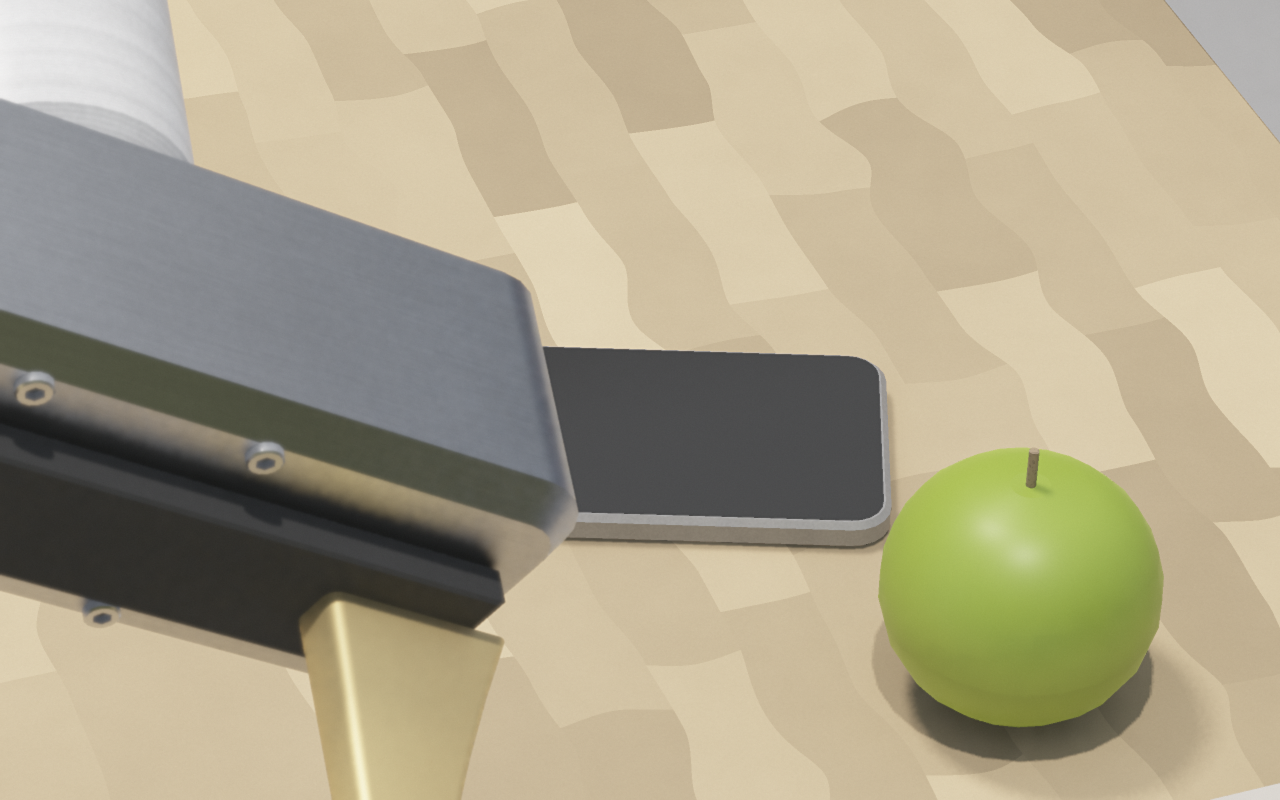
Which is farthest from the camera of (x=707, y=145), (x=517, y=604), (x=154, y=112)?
(x=707, y=145)

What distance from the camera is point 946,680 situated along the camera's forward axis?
103.4cm

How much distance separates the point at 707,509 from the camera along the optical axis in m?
1.108

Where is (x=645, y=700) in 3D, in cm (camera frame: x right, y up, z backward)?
(0.1, -7.2, -106.3)

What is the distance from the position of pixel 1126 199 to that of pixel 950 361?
0.094 metres

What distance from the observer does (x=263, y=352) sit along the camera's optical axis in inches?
21.75

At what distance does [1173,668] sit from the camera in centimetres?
107.7

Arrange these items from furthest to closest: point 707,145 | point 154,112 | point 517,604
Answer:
point 707,145
point 517,604
point 154,112

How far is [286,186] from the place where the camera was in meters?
1.230

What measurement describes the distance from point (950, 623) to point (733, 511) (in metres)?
0.099

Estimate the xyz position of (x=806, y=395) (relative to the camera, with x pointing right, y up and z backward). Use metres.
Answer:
(0.043, 0.001, -1.147)

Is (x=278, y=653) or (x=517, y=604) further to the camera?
(x=517, y=604)

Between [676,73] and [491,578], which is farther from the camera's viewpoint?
[676,73]

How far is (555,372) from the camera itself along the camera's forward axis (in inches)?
45.35

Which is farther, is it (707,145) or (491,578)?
(707,145)

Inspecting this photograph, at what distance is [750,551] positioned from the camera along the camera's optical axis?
1.109 m

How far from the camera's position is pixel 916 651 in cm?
103.6

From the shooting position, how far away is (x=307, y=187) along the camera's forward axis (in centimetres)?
123.0

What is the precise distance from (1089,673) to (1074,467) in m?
0.050

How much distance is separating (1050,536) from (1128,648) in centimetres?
3.4

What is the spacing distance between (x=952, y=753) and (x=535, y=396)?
48.2 centimetres

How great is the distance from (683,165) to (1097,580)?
263 mm

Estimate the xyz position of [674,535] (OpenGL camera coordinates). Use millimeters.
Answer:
(9, -34, -1108)
